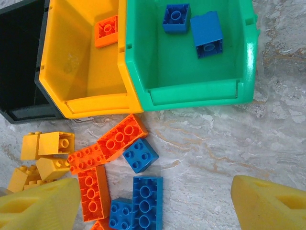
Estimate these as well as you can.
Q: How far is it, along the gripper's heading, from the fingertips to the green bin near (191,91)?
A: about 121 mm
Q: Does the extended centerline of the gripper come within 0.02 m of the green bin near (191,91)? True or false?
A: false
